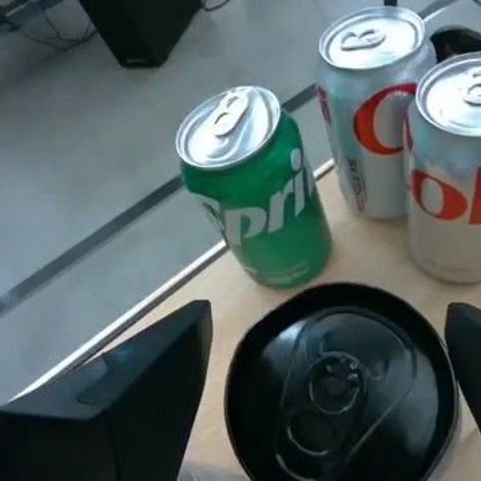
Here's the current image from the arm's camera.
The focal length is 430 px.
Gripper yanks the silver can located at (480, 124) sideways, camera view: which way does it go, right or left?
left
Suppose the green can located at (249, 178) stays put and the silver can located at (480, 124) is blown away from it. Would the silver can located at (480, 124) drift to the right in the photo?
yes
